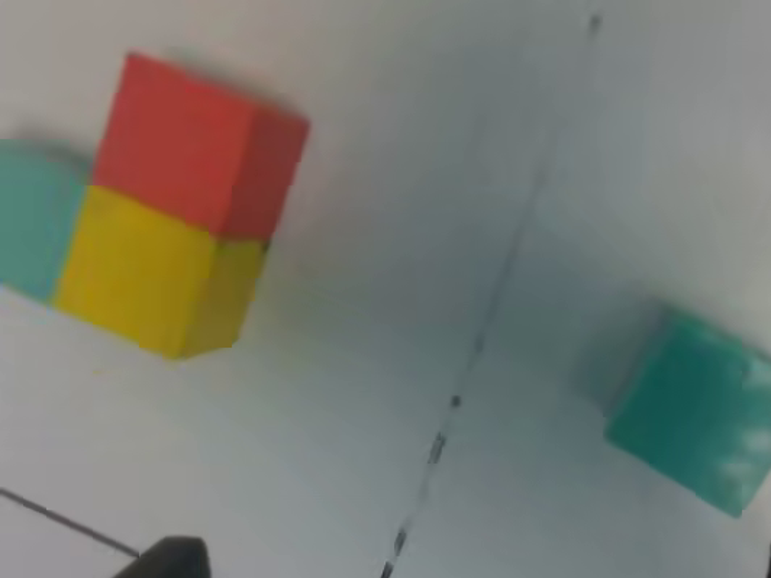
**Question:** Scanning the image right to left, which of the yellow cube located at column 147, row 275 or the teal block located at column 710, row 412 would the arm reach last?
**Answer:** The yellow cube

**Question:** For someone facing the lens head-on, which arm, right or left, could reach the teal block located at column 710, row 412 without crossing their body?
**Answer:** Left

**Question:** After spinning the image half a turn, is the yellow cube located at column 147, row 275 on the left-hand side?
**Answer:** No

